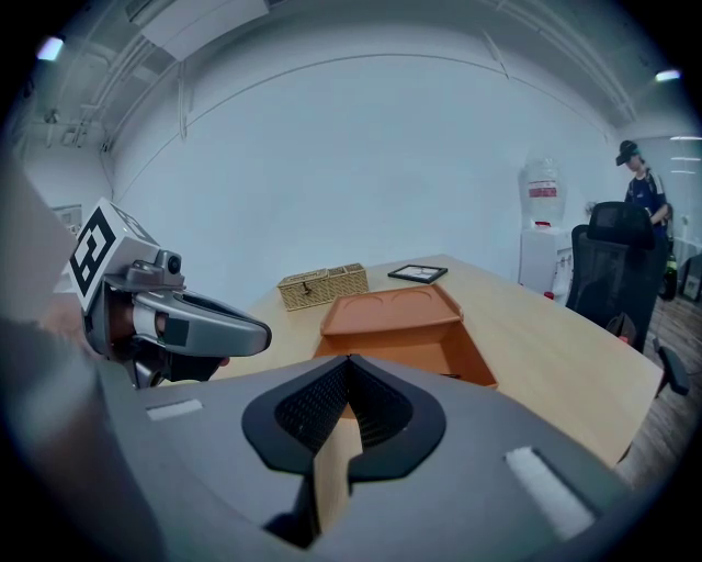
closest to cam between pixel (304,350) and pixel (281,133)? -> pixel (304,350)
What's farther from the viewpoint: pixel (250,247) or pixel (423,152)? -> pixel (250,247)
Between pixel (472,179) and pixel (281,133), how far is it? (Unit: mm) Number only. -> 1143
In the actual world, pixel (250,247) is how far from pixel (304,350)? (Unit: mm) Number only. -> 864
the camera and pixel (409,212) less than 500mm apart? Reply YES or NO. -> NO.
What distance is pixel (446,183) from the camera at? (Unit: mm) Number only. -> 786
